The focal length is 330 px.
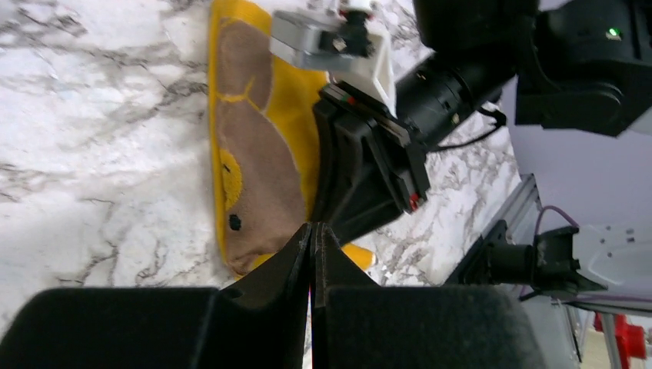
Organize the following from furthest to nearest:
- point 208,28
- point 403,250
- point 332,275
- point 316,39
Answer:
point 403,250 > point 208,28 > point 316,39 > point 332,275

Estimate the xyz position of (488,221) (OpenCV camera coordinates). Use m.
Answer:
(0.275, 0.057, 0.571)

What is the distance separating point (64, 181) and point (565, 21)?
1.025 ft

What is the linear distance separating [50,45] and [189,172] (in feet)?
0.332

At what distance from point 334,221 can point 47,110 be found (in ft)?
0.604

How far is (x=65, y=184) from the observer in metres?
0.182

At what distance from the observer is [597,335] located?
1.154m

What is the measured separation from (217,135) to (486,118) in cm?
53.7

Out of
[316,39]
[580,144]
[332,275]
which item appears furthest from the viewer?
[580,144]

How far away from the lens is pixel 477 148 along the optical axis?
1.862ft

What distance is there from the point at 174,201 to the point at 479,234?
1.563 feet

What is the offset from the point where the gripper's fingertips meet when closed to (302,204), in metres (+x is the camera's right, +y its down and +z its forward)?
(-0.014, -0.005, 0.123)

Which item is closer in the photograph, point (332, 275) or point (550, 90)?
point (332, 275)

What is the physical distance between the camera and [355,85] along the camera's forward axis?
0.686 feet

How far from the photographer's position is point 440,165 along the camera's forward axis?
1.556 feet

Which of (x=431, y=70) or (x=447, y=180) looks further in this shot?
(x=447, y=180)

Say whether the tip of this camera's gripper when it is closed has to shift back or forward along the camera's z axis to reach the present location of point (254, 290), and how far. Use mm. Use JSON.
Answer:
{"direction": "back", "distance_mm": 73}

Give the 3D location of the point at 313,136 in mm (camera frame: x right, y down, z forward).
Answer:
(-13, -45, 288)

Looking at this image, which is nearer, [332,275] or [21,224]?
[332,275]

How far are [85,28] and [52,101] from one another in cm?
4.9

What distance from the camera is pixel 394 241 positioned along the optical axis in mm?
381

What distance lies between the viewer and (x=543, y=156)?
2.323ft

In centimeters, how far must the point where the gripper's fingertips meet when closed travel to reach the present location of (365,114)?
8.8

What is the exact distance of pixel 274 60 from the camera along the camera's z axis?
0.264m

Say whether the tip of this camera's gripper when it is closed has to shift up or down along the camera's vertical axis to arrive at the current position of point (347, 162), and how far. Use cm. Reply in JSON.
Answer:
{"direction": "up", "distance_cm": 3.6}

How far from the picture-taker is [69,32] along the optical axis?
0.625ft

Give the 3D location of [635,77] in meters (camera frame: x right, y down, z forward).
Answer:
(0.172, -0.063, 0.185)
